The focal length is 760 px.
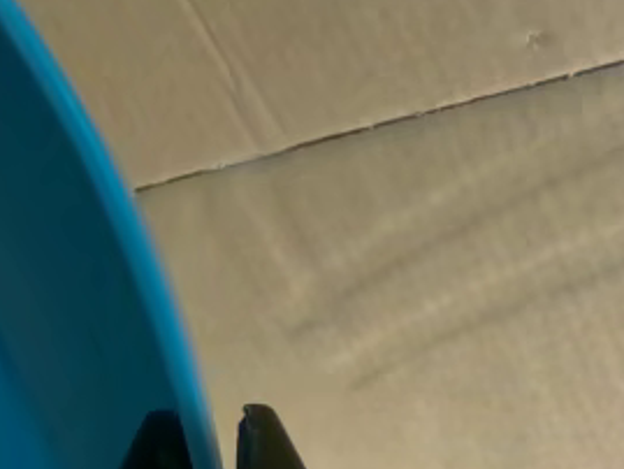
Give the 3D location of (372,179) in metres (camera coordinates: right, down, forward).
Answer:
(0.019, -0.018, 0.246)

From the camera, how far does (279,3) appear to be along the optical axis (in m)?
0.218

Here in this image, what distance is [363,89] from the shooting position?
22.7cm

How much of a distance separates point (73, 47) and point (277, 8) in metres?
0.082

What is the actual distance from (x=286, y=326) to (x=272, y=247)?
0.041 meters

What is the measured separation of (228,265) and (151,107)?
0.234ft

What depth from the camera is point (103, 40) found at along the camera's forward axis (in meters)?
0.249

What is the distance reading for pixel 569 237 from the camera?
233 millimetres

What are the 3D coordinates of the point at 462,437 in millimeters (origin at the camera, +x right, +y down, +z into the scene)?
(57, 79, 307)

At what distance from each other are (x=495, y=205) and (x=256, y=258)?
0.095 metres

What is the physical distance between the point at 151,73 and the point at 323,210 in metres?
0.075

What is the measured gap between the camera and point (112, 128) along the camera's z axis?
0.897ft

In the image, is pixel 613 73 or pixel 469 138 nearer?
pixel 613 73

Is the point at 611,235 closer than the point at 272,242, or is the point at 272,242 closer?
the point at 611,235

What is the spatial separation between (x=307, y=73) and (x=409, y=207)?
2.17 inches

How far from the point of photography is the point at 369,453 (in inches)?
13.31

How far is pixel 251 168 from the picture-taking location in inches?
10.30

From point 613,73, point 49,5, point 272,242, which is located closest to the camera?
point 613,73

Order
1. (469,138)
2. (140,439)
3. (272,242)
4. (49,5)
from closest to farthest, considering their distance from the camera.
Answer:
1. (140,439)
2. (469,138)
3. (49,5)
4. (272,242)

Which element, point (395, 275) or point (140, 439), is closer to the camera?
point (140, 439)

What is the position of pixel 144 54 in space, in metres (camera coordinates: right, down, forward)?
(-0.056, -0.061, 0.246)

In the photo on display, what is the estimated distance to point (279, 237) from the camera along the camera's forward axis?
27.8cm

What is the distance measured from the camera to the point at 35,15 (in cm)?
25.1
